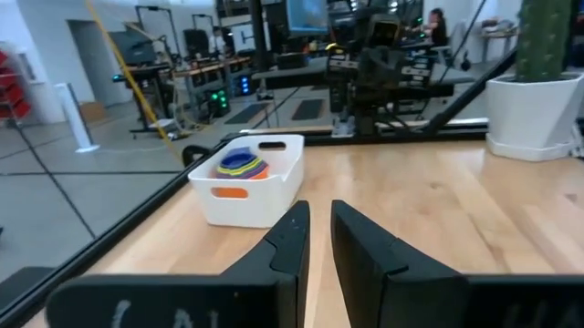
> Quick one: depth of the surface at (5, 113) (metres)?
5.062 m.
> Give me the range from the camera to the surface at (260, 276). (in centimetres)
Looks like 5.8 cm.
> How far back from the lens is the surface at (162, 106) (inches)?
Maybe 180.1 in.
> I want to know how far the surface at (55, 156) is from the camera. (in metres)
Around 4.003 m.
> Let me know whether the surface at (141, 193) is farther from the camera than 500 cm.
No
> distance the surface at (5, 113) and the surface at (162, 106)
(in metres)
Estimated: 2.998 m.
